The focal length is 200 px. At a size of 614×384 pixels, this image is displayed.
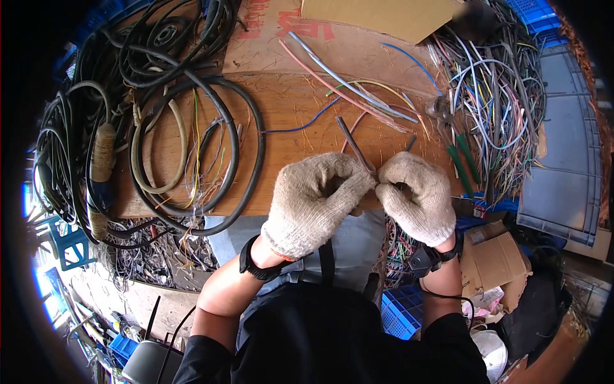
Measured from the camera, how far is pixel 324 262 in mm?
405

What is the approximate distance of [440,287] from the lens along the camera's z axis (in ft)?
0.958

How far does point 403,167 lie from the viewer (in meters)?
0.188

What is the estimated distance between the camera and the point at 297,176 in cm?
17.7

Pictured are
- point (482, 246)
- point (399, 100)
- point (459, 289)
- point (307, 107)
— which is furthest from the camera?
point (482, 246)

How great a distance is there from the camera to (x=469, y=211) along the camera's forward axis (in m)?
1.230

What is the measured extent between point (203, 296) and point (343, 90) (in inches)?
15.37

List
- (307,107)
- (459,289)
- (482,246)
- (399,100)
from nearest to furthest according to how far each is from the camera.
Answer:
(307,107)
(399,100)
(459,289)
(482,246)

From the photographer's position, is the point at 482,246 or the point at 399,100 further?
the point at 482,246

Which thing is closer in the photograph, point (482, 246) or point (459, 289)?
point (459, 289)

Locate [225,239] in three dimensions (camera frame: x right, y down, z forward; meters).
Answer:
(-0.219, 0.093, 0.381)

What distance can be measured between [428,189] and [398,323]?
97.0cm

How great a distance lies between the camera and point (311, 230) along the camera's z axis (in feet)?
0.599

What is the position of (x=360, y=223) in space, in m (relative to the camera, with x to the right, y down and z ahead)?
(0.081, 0.062, 0.451)

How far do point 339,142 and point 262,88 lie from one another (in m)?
0.127

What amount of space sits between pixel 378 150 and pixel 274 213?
0.548ft

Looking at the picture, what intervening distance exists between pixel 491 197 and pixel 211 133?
554 mm

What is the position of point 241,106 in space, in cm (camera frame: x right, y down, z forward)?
(-10.9, -11.5, 21.7)

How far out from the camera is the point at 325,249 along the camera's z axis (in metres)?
0.411

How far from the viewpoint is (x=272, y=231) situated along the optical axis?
19.4 cm

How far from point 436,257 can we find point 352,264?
0.227 metres

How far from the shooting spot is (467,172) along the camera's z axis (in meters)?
0.314

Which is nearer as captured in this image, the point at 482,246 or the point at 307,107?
the point at 307,107
